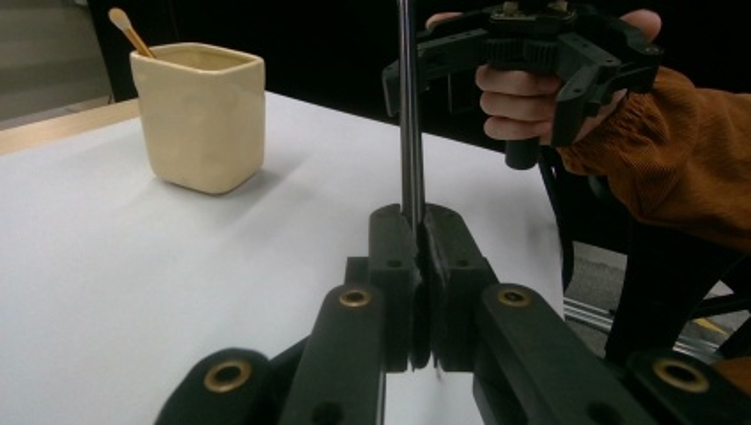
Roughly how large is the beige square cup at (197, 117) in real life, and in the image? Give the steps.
Physical size ≈ 13.6 cm
Edges: (197, 43), (197, 190)
Size in pixels = 190 - 43 = 147 px
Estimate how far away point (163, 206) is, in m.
0.32
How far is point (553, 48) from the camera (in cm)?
20.4
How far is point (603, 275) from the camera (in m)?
1.40
